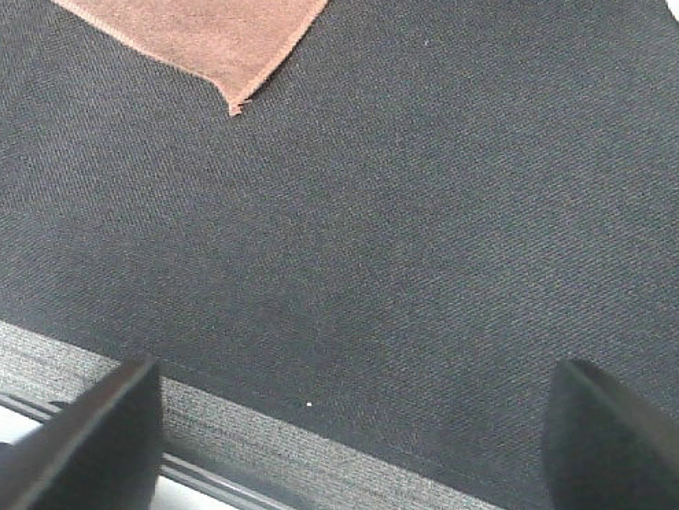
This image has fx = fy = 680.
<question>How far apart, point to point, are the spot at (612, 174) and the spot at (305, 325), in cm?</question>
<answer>Roughly 15.6 cm</answer>
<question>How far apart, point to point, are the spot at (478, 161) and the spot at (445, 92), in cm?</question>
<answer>Roughly 3.9 cm</answer>
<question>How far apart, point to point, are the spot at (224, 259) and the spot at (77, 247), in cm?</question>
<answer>Roughly 7.3 cm</answer>
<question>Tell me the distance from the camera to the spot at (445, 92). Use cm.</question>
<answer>Roughly 33.0 cm</answer>
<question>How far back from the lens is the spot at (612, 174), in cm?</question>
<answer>Roughly 31.2 cm</answer>
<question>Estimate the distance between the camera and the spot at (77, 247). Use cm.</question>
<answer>Roughly 33.6 cm</answer>
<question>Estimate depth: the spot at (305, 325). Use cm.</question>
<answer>Roughly 31.0 cm</answer>
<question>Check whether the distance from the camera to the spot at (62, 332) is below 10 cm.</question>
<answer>No</answer>
